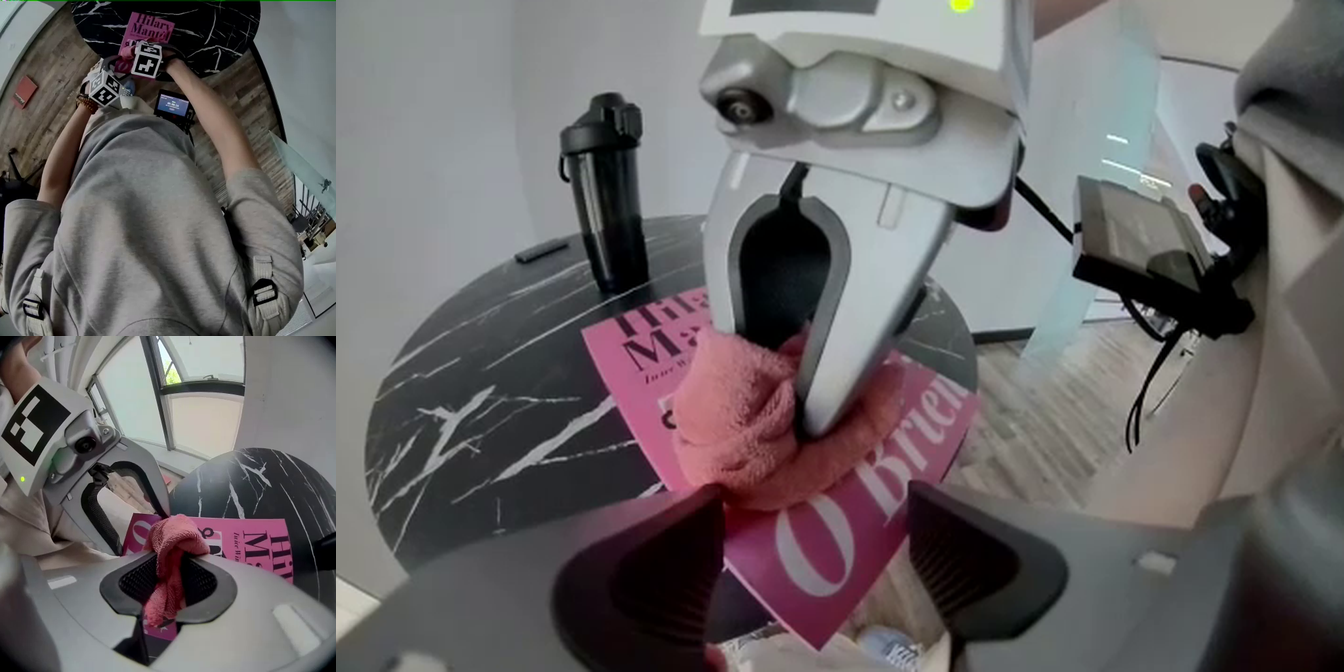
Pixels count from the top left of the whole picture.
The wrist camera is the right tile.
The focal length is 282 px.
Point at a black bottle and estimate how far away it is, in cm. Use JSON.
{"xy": [603, 196], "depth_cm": 24.0}
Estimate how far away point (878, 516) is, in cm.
10.7
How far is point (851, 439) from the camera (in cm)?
11.7
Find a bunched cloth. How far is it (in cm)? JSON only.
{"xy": [743, 422], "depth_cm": 9.3}
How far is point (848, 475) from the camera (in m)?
0.122
